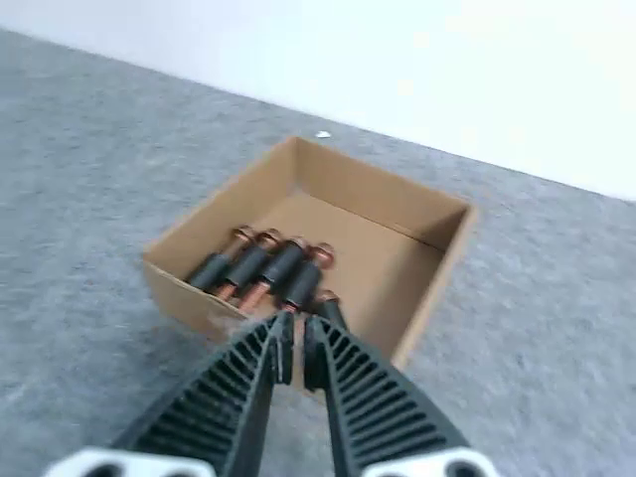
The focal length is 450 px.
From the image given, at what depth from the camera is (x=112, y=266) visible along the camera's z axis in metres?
0.303

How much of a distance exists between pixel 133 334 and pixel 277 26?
0.307 metres

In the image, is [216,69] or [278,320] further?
[216,69]

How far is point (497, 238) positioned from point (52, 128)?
40.4 centimetres

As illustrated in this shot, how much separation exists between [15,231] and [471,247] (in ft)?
1.094

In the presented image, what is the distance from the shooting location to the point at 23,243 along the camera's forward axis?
1.017ft

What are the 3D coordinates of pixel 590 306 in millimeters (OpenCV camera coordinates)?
(183, 47, 314)

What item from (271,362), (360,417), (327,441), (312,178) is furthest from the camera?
(312,178)

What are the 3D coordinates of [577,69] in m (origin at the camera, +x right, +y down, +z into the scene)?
(0.197, -0.135, 0.356)

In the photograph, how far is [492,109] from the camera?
1.316 ft

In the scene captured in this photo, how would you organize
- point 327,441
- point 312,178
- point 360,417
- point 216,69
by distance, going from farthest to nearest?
point 216,69
point 312,178
point 327,441
point 360,417

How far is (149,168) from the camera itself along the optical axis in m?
0.382

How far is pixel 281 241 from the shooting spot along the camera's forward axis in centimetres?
31.2

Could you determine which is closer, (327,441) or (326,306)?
(327,441)

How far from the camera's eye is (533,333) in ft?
0.963

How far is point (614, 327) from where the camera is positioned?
0.303m

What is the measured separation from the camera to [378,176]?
328 millimetres

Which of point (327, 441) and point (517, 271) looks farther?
point (517, 271)

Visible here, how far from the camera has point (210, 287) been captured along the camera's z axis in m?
0.282

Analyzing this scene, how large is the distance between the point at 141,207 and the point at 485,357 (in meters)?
0.269

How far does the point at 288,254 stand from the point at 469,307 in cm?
12.7

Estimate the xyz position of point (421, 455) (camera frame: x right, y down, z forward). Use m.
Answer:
(0.016, 0.037, 0.077)

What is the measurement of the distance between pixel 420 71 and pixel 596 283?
0.746ft
